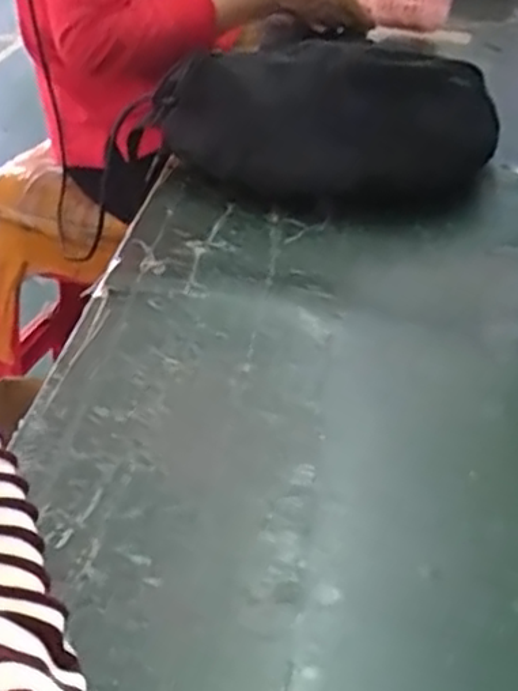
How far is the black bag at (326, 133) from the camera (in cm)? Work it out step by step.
Edges: (158, 122), (498, 122)
Actual size ≈ 25.2 cm
Apparent size = 498 - 158 = 340 px
Focal length ≈ 850 px
Depth = focal length * actual size / apparent size = 850 * 25.2 / 340 = 63.0 cm
